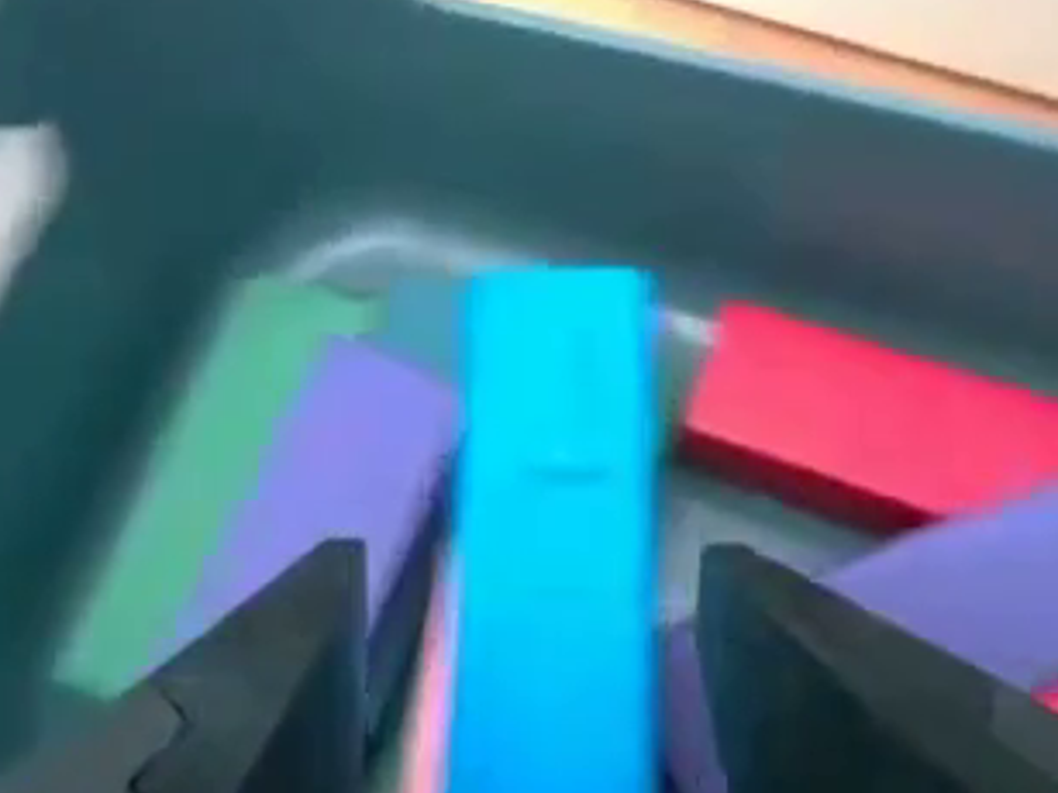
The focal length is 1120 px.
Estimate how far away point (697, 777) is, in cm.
14.3
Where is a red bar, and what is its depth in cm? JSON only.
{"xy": [890, 422], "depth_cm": 16.3}
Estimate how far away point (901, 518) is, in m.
0.16
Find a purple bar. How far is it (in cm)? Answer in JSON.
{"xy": [325, 487], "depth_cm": 15.2}
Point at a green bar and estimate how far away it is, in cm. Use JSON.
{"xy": [211, 439], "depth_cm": 17.6}
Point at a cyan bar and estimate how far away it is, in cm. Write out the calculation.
Pixel: (560, 560)
Edge pixels: (448, 569), (654, 571)
Size in pixels = √((654 − 448)² + (571 − 569)²) = 206 px
Real size ≈ 2.4 cm
Distance = focal length × real size / size in pixels = 1120 × 2.4 / 206 = 13.0 cm
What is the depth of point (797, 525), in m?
0.17
